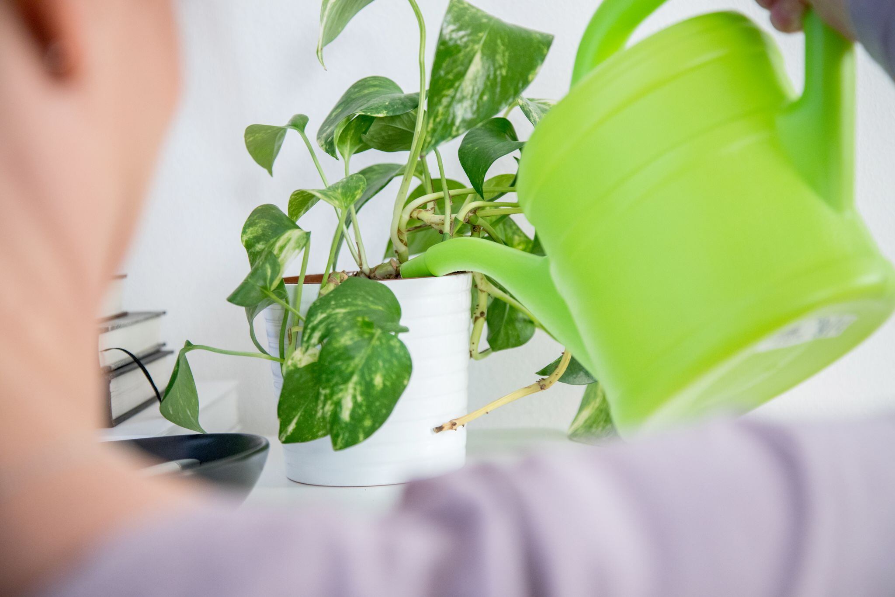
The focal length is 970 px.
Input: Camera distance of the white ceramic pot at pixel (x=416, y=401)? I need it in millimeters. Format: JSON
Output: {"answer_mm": 677}
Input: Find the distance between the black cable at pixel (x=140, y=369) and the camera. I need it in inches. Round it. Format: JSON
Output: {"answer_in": 33}
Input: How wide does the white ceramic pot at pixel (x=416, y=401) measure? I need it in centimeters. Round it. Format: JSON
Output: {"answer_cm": 16}
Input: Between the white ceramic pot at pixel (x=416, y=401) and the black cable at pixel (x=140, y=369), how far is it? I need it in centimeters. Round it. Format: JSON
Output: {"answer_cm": 29}
